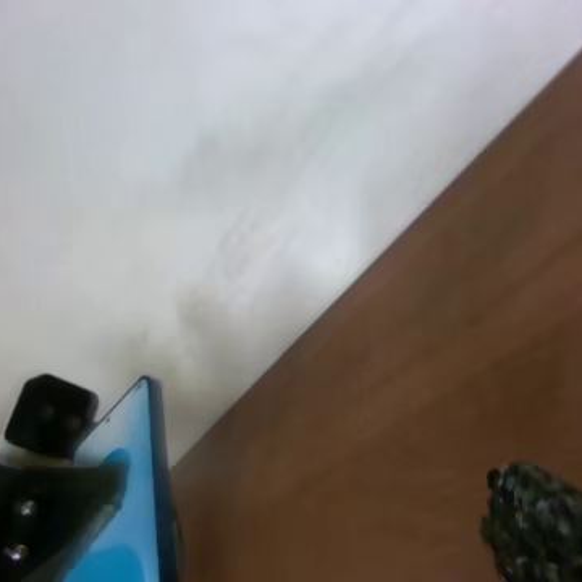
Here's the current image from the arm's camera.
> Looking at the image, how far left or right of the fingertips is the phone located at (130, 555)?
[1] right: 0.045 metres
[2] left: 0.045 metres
[2] left: 0.045 metres
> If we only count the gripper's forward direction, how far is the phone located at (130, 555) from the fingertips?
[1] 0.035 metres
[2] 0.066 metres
[2] 0.066 metres
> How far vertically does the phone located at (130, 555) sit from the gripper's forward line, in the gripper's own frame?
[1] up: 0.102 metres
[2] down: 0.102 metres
[2] down: 0.102 metres
